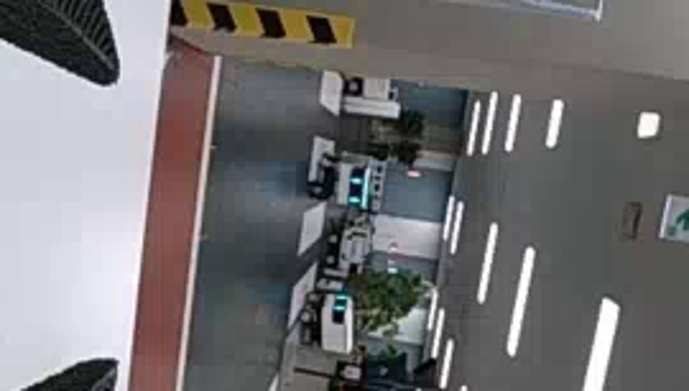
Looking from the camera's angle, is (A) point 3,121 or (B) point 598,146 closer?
(A) point 3,121

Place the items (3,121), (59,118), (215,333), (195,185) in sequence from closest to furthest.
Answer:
(3,121) → (59,118) → (195,185) → (215,333)

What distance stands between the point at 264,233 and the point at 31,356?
4476 mm

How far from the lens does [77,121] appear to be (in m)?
0.401

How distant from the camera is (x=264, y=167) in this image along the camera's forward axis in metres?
4.481

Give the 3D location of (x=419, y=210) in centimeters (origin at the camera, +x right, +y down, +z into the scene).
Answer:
(180.3, 37.9, 1331.6)

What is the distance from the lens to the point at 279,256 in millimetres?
5634

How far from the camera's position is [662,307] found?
3.218 meters

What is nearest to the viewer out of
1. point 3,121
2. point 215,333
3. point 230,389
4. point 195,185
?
point 3,121

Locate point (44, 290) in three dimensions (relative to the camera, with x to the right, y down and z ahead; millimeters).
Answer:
(-214, 67, 387)

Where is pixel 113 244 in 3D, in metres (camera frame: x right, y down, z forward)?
(-0.200, 0.042, 0.474)

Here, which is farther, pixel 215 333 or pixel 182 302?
pixel 215 333

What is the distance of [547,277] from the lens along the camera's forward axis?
5563mm

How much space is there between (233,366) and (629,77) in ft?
11.739

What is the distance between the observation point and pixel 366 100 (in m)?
9.061

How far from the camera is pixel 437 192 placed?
521.72 inches

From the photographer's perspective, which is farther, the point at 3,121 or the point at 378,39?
the point at 378,39

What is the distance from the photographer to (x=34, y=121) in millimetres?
355

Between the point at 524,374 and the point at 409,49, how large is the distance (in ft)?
15.584

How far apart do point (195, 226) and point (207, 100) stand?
70.8cm

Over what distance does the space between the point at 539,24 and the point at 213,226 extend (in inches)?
89.67

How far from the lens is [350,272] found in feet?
31.654

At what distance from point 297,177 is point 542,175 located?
2.831 meters
